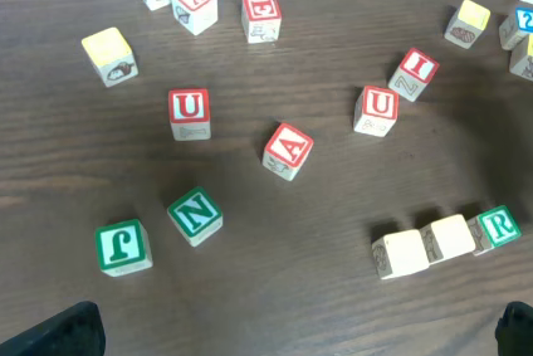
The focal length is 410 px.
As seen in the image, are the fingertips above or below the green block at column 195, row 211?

The fingertips appear below the green block at column 195, row 211 in the image.

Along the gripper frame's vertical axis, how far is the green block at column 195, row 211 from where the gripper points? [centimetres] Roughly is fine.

The gripper's vertical error to the green block at column 195, row 211, expressed in its own frame, is 7 centimetres down.

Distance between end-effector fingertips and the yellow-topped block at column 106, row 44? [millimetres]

Distance is 309 millimetres.

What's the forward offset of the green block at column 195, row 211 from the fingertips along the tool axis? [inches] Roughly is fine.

7 inches more.

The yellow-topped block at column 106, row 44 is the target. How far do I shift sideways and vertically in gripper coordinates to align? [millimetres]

Move the gripper 152 millimetres left and 28 millimetres up.

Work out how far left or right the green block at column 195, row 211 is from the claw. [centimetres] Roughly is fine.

7 centimetres left, roughly.

